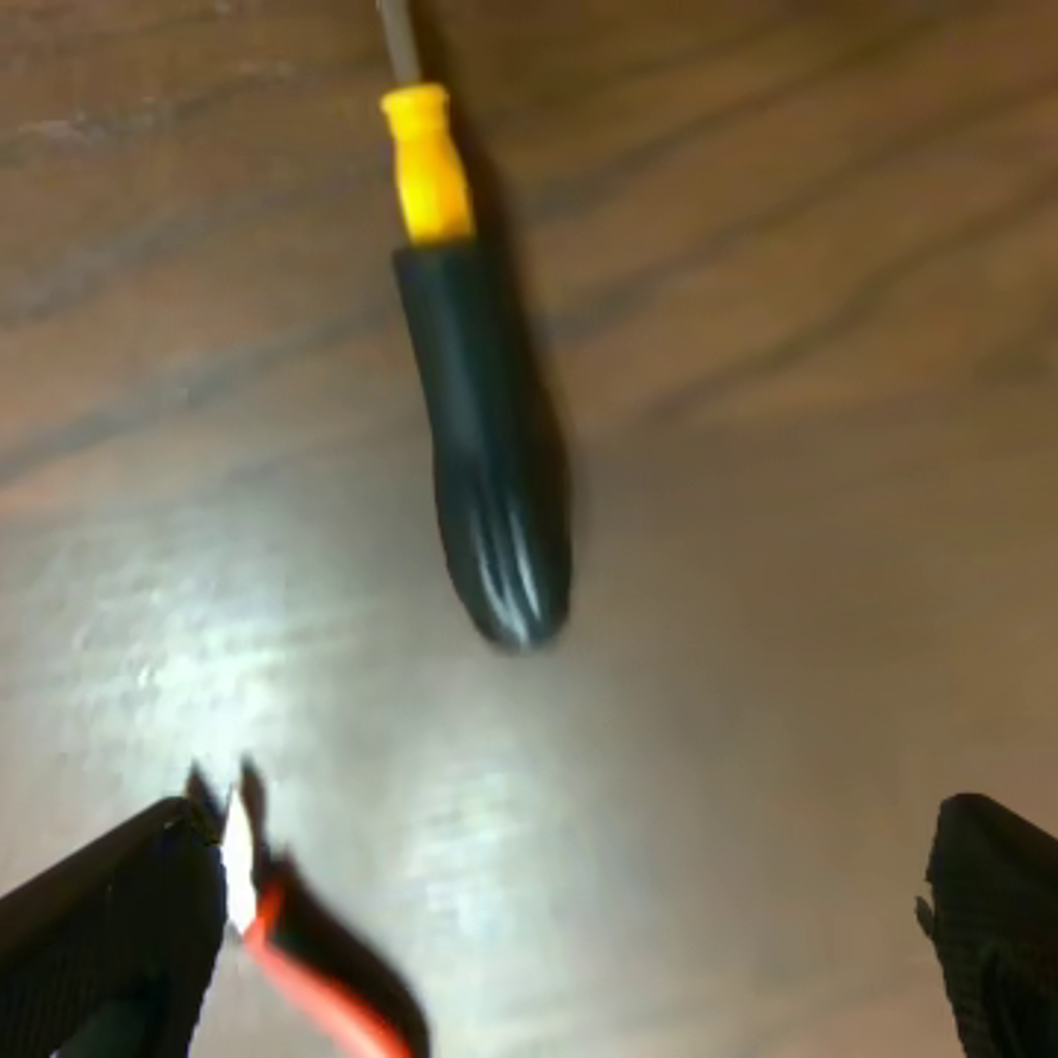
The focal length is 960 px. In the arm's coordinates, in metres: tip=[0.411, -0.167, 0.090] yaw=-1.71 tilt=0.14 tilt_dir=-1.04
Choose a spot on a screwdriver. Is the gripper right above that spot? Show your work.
Screwdriver: at (486, 401)
Spot straight below the gripper: (510, 574)
Error right in the picture ≈ -0.003 m
Error up in the picture ≈ 0.031 m
Picture right, in the arm's axes = (cos(yaw), sin(yaw)) = (cos(-1.71), sin(-1.71)) = (-0.139, -0.990)
Picture up, in the arm's axes = (-sin(yaw), cos(yaw)) = (0.990, -0.139)
Move = error right × picture right + error up × picture up = -0.003 × (-0.139, -0.990) + 0.031 × (0.990, -0.139) = (0.031, -0.001) m
Goal = tip + move = (0.411, -0.167) + (0.031, -0.001) = (0.442, -0.168) m
Distance to move = √(0.031² + (-0.001)²) = 0.031 m
Lined up (within 0.02 m)? 0.031 ≥ 0.02, so no
